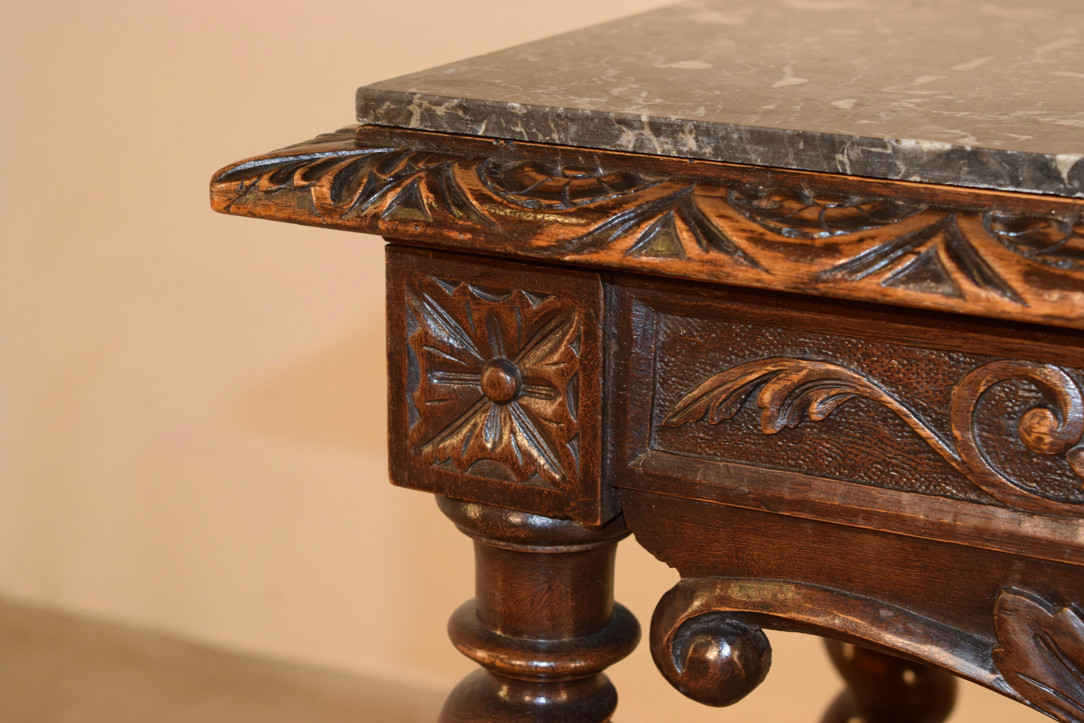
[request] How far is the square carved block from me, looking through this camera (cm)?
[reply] Roughly 58.9 centimeters from the viewpoint.
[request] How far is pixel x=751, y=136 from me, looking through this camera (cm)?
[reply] Roughly 54.7 centimeters from the viewpoint.
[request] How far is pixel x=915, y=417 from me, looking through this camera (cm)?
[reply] Roughly 54.7 centimeters from the viewpoint.
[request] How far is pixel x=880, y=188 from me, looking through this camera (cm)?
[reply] Roughly 53.4 centimeters from the viewpoint.
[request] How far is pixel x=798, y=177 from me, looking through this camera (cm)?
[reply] Roughly 54.5 centimeters from the viewpoint.
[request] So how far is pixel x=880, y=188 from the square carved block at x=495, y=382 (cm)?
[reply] I'd say 13.9 centimeters.
